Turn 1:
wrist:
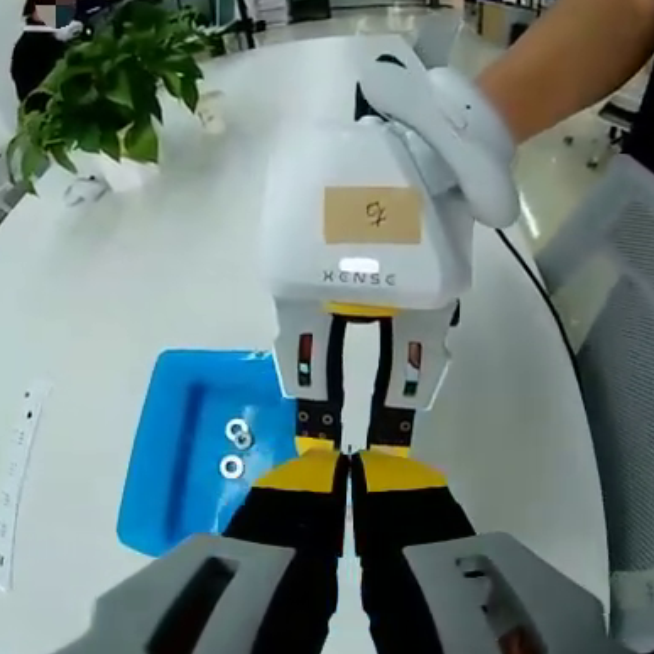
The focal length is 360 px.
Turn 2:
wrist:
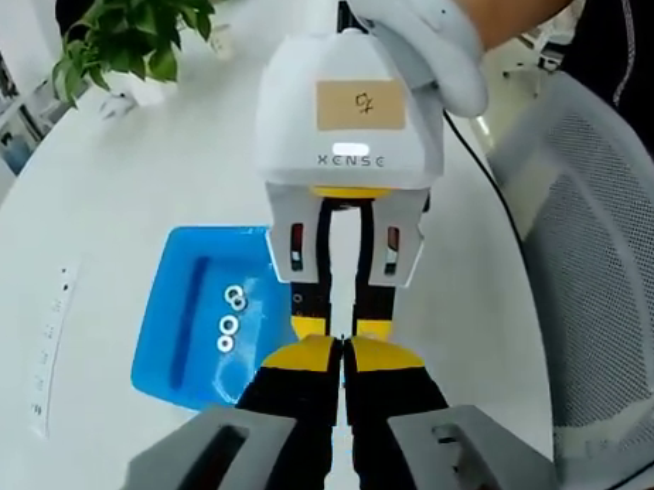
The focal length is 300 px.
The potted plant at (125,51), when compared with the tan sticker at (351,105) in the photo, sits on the left.
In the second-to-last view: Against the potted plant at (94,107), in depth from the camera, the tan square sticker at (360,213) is closer.
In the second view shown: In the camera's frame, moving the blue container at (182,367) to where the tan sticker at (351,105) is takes 15.4 centimetres to the right, 18.5 centimetres up and 14.2 centimetres back.
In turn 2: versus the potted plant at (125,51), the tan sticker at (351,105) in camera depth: closer
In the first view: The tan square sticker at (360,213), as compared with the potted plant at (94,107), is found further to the right in the image.
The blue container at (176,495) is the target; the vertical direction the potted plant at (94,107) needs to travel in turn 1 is down.
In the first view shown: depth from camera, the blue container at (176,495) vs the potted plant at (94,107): closer
